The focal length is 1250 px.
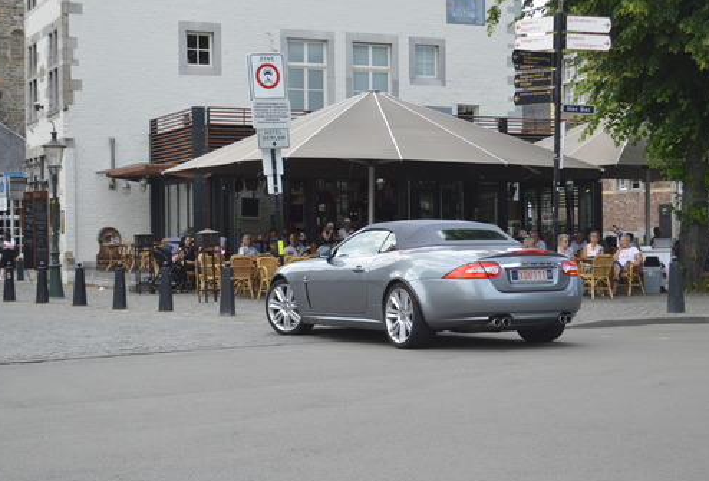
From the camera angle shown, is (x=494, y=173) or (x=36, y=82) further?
(x=36, y=82)

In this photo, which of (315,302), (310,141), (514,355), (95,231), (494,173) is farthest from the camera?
(95,231)

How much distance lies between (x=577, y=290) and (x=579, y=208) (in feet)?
74.1

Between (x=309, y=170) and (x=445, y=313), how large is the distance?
14.8 m

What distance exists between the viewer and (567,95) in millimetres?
78047

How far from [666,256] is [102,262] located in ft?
56.4

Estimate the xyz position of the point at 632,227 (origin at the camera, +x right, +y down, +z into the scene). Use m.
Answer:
(15.42, -0.72, 69.34)

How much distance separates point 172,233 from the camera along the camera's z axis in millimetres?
34938

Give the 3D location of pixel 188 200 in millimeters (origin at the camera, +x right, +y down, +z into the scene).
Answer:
(-4402, -1067, 33312)

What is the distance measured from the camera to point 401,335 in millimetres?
13706

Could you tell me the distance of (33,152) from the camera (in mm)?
40111

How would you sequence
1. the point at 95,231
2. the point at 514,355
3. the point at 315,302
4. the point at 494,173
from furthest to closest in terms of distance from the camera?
the point at 95,231 → the point at 494,173 → the point at 315,302 → the point at 514,355

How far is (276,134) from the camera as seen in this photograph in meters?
17.8

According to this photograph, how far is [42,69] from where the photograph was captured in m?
38.7

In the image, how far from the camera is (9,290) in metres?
26.3

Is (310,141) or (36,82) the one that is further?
(36,82)

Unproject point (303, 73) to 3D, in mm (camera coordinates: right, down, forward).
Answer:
(-1585, -5181, 39029)

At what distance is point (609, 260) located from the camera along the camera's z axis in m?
22.6

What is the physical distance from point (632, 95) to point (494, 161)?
306 centimetres

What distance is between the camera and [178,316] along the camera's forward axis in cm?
1956

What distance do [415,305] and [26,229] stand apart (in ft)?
83.3

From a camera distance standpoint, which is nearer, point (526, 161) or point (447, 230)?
point (447, 230)

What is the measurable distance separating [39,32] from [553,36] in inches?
955
